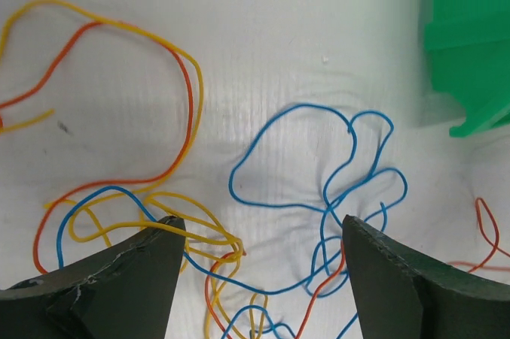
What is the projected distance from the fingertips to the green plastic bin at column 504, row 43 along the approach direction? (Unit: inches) 2.6 inches.
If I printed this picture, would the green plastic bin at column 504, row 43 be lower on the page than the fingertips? No.
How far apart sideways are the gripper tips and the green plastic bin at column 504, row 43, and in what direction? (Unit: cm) Right 11.6 centimetres.
